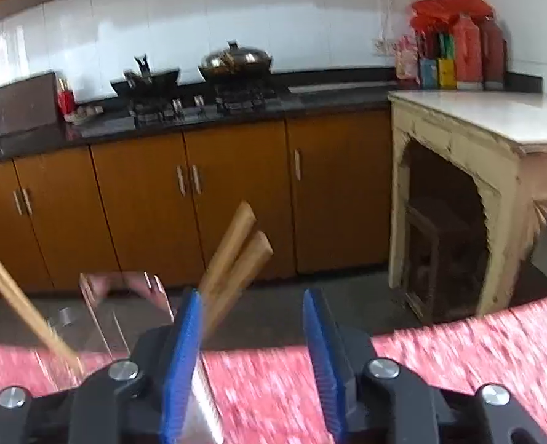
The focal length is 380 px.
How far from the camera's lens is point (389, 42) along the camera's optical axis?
1756 mm

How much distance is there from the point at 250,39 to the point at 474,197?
126.4 centimetres

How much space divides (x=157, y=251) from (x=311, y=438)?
1309 mm

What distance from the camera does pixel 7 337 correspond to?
1.32 meters

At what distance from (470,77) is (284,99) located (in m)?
0.88

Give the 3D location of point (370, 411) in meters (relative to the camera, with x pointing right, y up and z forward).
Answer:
(0.022, -0.043, 0.076)

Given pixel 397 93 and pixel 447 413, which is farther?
pixel 397 93

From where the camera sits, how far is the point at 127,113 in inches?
63.06

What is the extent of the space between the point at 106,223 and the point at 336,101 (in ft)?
3.43

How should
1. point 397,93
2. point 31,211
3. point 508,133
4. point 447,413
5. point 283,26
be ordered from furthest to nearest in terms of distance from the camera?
point 283,26, point 31,211, point 397,93, point 508,133, point 447,413

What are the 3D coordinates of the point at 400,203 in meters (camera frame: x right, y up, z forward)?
(0.486, 0.069, 1.395)

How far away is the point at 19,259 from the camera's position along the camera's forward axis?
59.12 inches

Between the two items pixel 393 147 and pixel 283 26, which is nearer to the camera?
pixel 393 147

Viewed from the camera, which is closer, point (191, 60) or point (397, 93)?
point (397, 93)

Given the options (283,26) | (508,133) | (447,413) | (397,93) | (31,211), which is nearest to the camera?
(447,413)

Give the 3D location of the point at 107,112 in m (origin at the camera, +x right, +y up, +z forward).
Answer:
(-0.815, 0.537, 1.688)

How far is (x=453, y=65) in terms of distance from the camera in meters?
1.57

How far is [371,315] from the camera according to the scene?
139.2cm

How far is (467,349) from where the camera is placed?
1.347 feet

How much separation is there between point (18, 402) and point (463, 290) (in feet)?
4.97

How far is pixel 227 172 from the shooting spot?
4.595 ft

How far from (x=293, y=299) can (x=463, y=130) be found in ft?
3.27

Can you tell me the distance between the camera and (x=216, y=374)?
16.41 inches
